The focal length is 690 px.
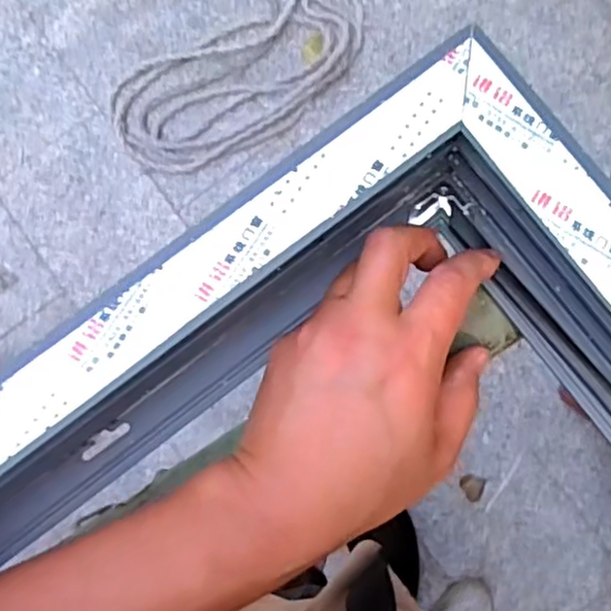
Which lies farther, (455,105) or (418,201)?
(418,201)

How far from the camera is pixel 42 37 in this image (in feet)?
5.403

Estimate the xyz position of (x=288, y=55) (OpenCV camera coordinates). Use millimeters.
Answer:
(-36, -568, 1587)

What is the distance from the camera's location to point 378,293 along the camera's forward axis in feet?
1.085

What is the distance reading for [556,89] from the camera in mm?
1527

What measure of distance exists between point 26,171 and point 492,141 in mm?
1468

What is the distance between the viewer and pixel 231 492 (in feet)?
1.052

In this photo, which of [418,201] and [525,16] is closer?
[418,201]

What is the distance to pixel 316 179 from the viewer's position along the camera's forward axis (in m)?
0.322

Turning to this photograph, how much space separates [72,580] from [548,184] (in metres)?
0.275

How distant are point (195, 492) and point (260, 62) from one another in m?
1.410

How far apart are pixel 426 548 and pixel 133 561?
1.179 metres

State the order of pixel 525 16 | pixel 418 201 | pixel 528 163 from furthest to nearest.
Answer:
pixel 525 16 → pixel 418 201 → pixel 528 163

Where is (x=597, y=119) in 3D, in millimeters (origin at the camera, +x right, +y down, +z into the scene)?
(661, -419, 1504)

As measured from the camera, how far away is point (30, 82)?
163.1 centimetres

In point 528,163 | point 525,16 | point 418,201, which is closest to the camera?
point 528,163

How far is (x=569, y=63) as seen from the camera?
1529 millimetres

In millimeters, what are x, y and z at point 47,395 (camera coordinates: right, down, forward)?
(-112, 40, 318)

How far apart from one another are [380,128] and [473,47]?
61 mm

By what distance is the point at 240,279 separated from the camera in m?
0.319

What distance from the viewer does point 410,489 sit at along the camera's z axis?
321 mm

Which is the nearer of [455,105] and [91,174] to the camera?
[455,105]

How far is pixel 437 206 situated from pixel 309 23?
1334 mm
